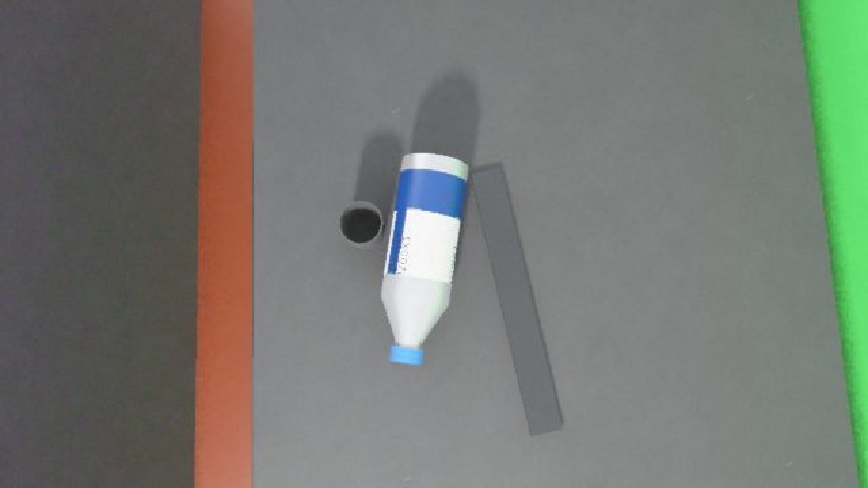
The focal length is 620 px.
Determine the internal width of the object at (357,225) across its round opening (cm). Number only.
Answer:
4
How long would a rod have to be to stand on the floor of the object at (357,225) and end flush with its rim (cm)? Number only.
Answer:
5
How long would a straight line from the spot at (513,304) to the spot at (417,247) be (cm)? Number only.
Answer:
12
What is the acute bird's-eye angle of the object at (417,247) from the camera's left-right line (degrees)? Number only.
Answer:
82
